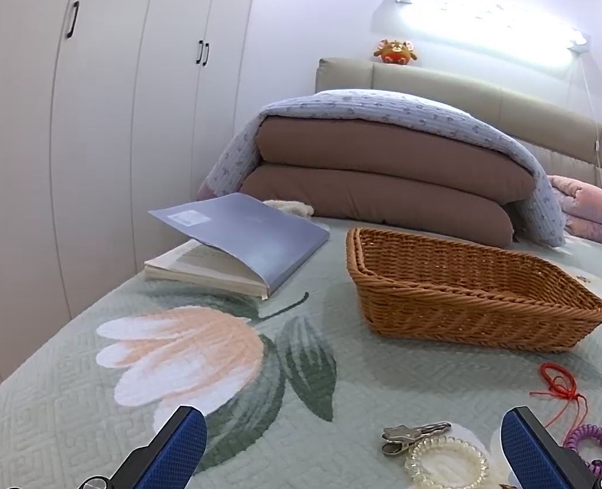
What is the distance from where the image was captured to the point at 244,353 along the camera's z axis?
282mm

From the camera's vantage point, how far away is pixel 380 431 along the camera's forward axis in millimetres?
204

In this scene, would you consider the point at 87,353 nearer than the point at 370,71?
Yes

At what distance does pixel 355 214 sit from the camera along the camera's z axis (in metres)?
0.746

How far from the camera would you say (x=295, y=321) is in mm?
336

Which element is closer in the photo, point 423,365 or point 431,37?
point 423,365

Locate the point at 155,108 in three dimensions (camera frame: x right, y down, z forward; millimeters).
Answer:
(-613, -577, 1323)

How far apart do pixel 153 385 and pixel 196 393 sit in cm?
3.5

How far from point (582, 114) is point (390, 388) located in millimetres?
2179

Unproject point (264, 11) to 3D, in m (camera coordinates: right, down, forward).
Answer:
(-0.277, -1.446, 1.858)

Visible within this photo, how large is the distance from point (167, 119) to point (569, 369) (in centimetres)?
159.1

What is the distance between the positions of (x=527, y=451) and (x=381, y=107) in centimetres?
73.0

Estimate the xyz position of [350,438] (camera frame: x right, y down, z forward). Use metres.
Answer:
(0.029, 0.121, 0.199)

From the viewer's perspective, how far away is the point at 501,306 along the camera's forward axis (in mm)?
261

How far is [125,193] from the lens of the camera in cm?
124.6

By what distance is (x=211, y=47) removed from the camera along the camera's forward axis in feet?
5.274

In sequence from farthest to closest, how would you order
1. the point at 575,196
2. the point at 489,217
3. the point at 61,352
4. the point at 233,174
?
the point at 575,196 → the point at 233,174 → the point at 489,217 → the point at 61,352

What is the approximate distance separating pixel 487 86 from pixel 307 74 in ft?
3.252

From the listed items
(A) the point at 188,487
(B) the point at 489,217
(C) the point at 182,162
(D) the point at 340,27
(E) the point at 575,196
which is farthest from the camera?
(D) the point at 340,27

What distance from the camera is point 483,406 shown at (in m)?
0.225

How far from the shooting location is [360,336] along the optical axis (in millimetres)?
317

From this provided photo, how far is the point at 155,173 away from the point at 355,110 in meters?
1.012

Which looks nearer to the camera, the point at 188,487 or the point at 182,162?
the point at 188,487
